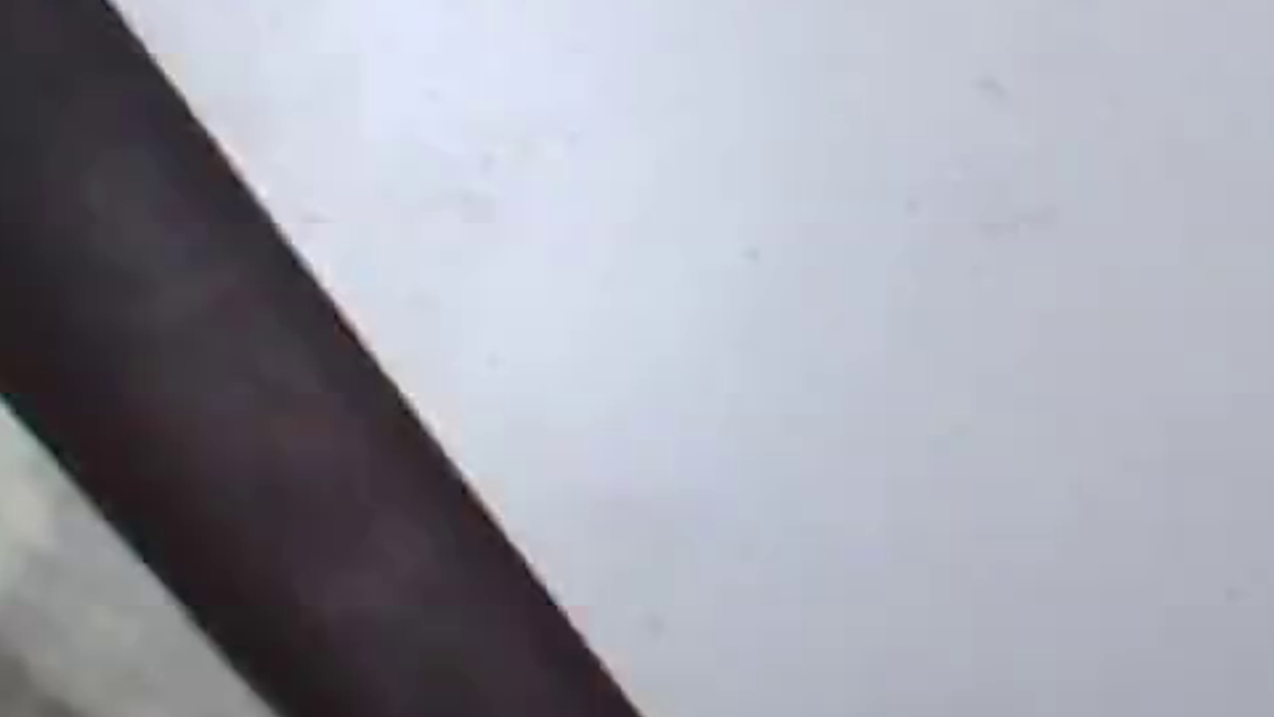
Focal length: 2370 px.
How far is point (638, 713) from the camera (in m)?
0.185
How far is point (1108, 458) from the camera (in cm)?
19.1
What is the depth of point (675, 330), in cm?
19.2
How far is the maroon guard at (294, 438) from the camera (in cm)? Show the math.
Physical span ≈ 2.4 cm
Edge pixels: (146, 559), (381, 369)
Span in the image = sqrt((381 - 146)^2 + (559 - 369)^2) = 302 px
Distance from the camera = focal length * physical span / span in the image = 2370 * 2.4 / 302 = 18.8 cm
